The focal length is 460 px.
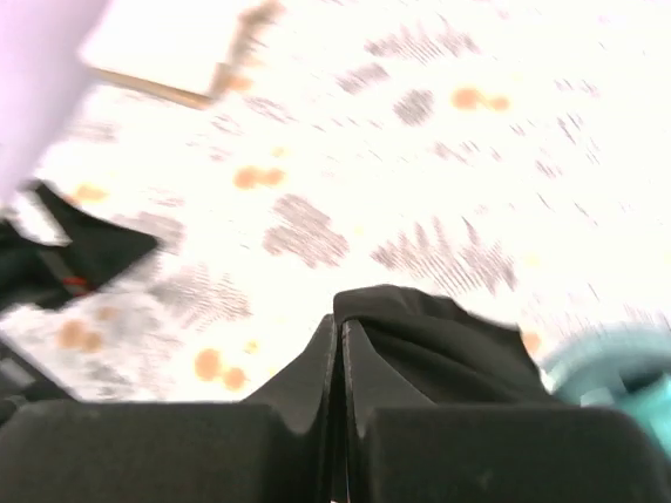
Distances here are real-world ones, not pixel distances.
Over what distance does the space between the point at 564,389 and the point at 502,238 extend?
0.583 feet

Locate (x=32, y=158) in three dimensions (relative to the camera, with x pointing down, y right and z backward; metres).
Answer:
(-0.153, -0.501, -0.769)

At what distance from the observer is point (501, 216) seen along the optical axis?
470 mm

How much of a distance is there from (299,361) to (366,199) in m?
0.44

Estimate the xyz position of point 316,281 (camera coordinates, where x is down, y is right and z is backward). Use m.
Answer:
(0.034, -0.021, -0.511)

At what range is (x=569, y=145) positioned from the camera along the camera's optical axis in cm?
47.5

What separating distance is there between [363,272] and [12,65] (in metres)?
0.64

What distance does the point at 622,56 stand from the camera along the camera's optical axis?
0.49 m

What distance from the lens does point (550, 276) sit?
1.420 feet

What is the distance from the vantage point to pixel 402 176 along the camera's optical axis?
1.721 feet

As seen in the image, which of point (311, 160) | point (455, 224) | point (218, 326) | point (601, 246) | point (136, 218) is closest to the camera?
point (601, 246)

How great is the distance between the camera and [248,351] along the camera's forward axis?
50.6 cm

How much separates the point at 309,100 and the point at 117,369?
414 mm

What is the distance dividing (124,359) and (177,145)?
301 mm

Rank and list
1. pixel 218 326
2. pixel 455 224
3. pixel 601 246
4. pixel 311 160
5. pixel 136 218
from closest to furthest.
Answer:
pixel 601 246 < pixel 455 224 < pixel 218 326 < pixel 311 160 < pixel 136 218

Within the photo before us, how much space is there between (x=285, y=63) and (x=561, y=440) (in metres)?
0.68

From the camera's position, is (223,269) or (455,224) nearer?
(455,224)

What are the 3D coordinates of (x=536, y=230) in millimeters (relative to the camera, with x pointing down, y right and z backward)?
(-21, 200, -454)

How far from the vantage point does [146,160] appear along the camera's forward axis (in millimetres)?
670

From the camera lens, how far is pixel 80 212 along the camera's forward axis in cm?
38.3

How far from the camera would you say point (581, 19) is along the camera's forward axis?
0.53 metres

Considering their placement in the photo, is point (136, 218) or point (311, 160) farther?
point (136, 218)

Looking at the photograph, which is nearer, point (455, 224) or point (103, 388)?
point (455, 224)
